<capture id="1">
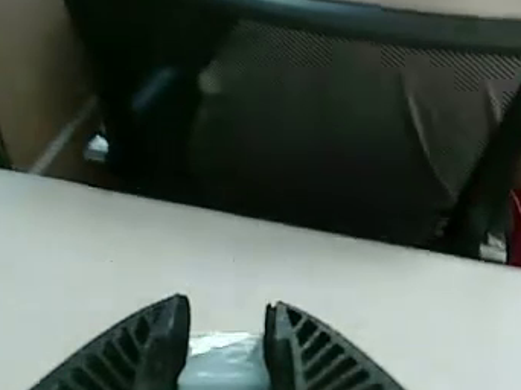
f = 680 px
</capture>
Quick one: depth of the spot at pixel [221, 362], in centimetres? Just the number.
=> 12.8
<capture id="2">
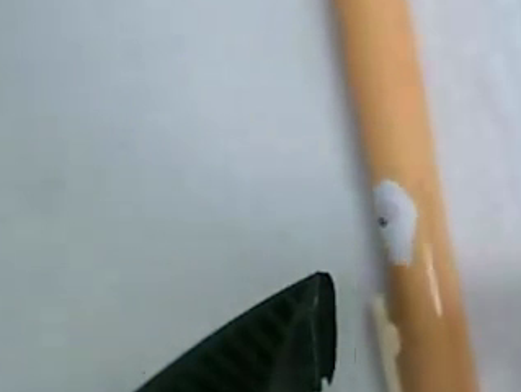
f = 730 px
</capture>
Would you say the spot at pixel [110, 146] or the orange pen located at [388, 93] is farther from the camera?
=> spot at pixel [110, 146]
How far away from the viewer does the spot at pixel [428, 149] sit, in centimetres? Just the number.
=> 13.2
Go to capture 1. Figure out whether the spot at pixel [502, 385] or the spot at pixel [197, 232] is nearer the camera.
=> spot at pixel [502, 385]
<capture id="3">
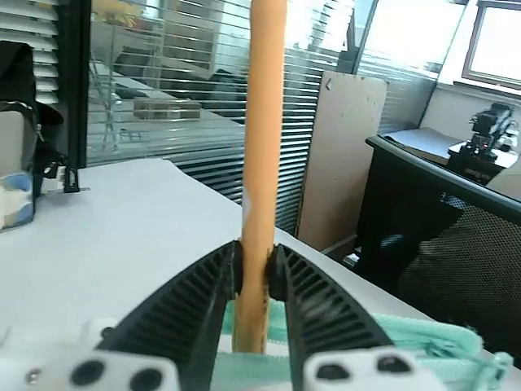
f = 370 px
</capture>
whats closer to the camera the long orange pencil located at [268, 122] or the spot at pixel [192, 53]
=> long orange pencil located at [268, 122]
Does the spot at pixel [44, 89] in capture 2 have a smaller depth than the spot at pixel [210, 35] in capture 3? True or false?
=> True.
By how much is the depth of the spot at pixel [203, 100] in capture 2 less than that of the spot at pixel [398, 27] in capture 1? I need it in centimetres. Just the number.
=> 41.6
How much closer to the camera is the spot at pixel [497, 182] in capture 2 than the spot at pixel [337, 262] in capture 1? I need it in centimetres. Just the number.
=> 42.5
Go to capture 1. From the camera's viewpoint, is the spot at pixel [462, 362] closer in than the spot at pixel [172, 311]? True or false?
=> False.
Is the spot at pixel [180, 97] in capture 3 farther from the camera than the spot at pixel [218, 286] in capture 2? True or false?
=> True.
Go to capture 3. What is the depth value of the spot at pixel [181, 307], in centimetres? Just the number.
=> 10.0
